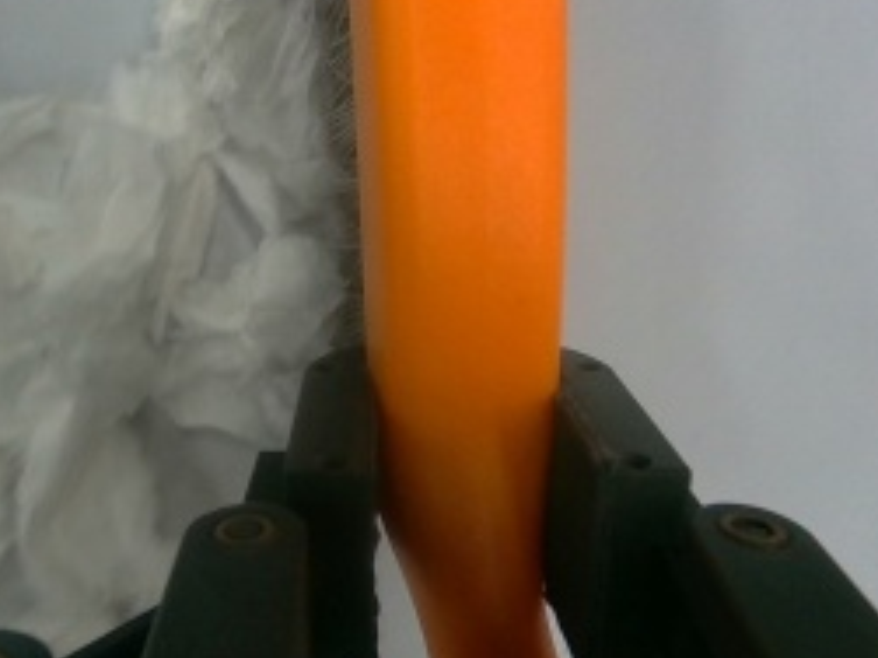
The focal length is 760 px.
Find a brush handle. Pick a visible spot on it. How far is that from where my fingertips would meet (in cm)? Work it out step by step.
Where the fingertips would meet: at (443, 411), depth ~ 11.2 cm
Brush handle: at (452, 8), depth ~ 8.0 cm
Ahead = object depth - fingertip depth = 8.0 - 11.2 = -3.2 cm
Right of the fingertips ~ -0.2 cm
Down from the fingertips ~ -4.4 cm
Total distance = sqrt(ahead**2 + right**2 + down**2) = sqrt((-3.2)**2 + (-0.2)**2 + (-4.4)**2) = 5.4 cm
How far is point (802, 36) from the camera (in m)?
0.161
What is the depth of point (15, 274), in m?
0.152
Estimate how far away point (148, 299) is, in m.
0.153
